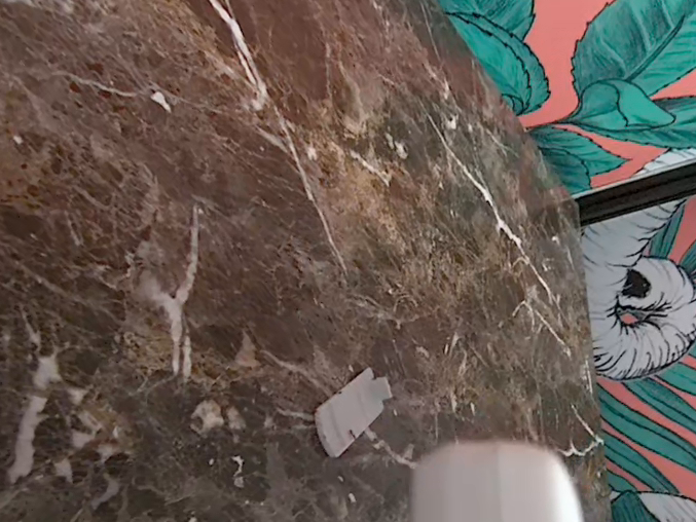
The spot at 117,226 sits 276mm from the camera.
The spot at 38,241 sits 248mm from the camera.
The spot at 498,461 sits 75mm from the camera.
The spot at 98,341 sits 255mm from the camera.
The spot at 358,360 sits 382mm from the camera.
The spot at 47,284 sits 246mm from the camera.
